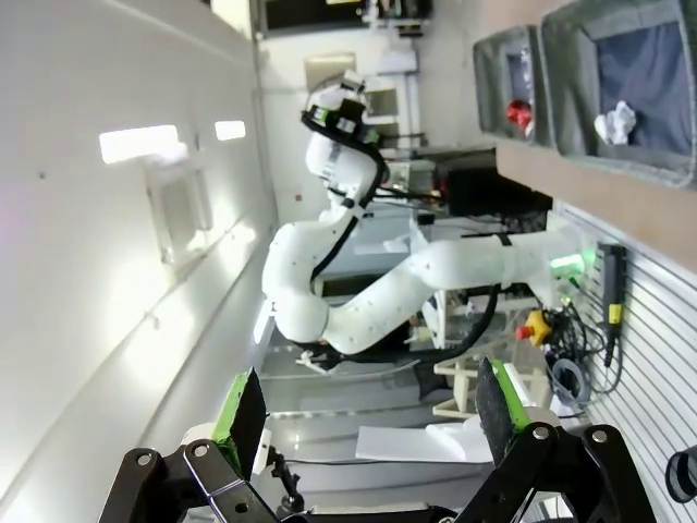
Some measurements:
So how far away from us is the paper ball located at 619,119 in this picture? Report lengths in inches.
I'd estimate 16.0 in.

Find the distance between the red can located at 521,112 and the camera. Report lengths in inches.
The depth is 26.2 in.

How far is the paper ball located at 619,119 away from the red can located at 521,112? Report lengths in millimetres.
Approximately 279 mm.

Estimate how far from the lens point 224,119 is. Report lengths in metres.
Maybe 4.158 m.

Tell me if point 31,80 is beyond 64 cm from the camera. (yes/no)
yes

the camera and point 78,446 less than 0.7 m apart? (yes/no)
no

